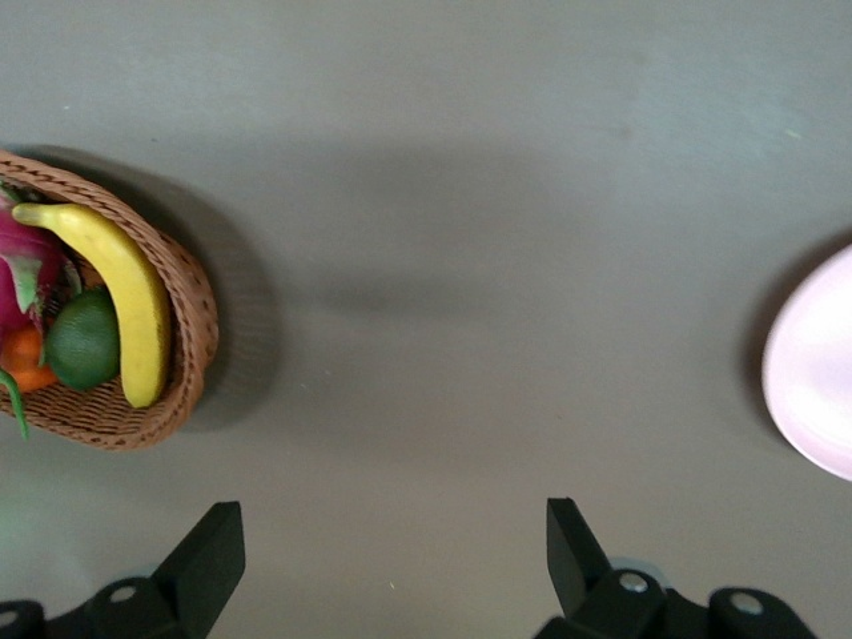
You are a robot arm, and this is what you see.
tool tip to the pink plate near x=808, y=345, distance please
=> 34.6 centimeters
Tell me whether the banana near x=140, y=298 is left or right of the end effector.
=> left
How far must the jaws travel forward to reach the level of the banana?
=> 26.7 centimeters
From what the wrist cam shows, up or down to be dead-on the banana?
=> up
